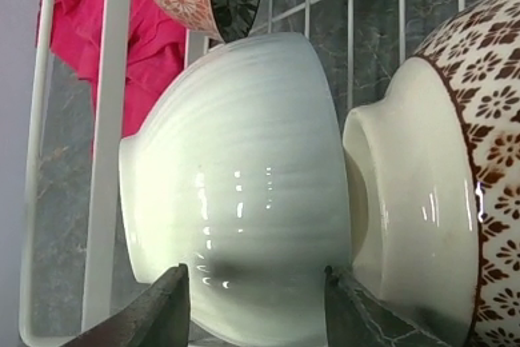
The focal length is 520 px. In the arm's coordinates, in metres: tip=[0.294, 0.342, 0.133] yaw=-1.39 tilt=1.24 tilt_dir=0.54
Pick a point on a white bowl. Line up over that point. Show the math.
White bowl: pixel (232, 174)
Going straight down, the gripper lands at: (257, 284)
Error right in the image ≈ 0.004 m
Error up in the image ≈ 0.029 m
Image right, in the arm's axes = (cos(yaw), sin(yaw)) = (cos(-1.39), sin(-1.39)) = (0.180, -0.984)
Image up, in the arm's axes = (-sin(yaw), cos(yaw)) = (0.984, 0.180)
Move = error right × image right + error up × image up = 0.004 × (0.180, -0.984) + 0.029 × (0.984, 0.180) = (0.029, 0.001) m
Target = tip + move = (0.294, 0.342) + (0.029, 0.001) = (0.323, 0.343) m
Length of the move = √(0.029² + 0.001²) = 0.029 m
Already lined up (within 0.02 m)? 0.029 ≥ 0.02, so no
